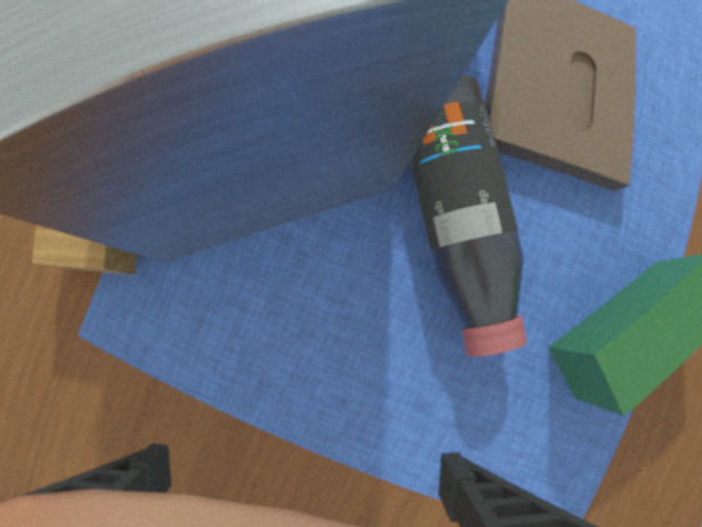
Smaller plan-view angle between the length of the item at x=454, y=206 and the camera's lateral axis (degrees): 78 degrees
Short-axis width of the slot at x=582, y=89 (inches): 0.7 inches
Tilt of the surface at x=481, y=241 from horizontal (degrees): 10 degrees
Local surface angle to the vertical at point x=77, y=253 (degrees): 90 degrees
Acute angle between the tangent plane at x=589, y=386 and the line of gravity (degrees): 0 degrees
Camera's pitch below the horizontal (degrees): 84 degrees
